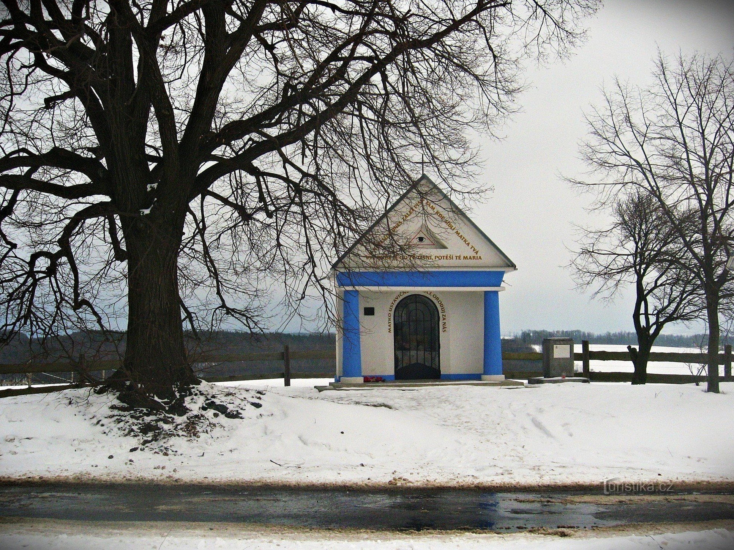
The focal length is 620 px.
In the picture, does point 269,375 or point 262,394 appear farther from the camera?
point 269,375

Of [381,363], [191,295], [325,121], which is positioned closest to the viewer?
[325,121]

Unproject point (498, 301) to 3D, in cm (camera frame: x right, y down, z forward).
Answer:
(395, 81, 1850)

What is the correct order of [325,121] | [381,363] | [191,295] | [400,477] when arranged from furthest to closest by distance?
[381,363] > [191,295] > [325,121] > [400,477]

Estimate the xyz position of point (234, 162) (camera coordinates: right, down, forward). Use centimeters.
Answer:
(-241, -204, 1115)

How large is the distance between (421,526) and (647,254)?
13259mm

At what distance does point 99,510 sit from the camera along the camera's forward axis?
6.57m

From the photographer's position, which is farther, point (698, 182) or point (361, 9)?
point (698, 182)

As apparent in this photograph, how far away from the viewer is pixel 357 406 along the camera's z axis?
12234mm

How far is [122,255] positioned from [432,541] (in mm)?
8042

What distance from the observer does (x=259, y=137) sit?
1245 cm

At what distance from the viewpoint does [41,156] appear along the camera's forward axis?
1040 cm

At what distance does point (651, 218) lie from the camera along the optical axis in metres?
16.9

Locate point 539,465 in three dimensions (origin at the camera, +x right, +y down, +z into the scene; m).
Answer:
(2.61, 2.88, 9.29)

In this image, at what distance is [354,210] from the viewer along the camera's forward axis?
11101 mm

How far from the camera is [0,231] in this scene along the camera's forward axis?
10.8 metres

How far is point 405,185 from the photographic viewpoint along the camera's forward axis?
36.0ft

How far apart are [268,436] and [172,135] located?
5.39 m

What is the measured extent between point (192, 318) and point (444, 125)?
6.31 metres

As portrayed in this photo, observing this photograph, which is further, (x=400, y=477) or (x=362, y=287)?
(x=362, y=287)

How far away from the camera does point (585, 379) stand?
18.4 metres

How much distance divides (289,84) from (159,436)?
616 cm

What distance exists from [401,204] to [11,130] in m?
11.4
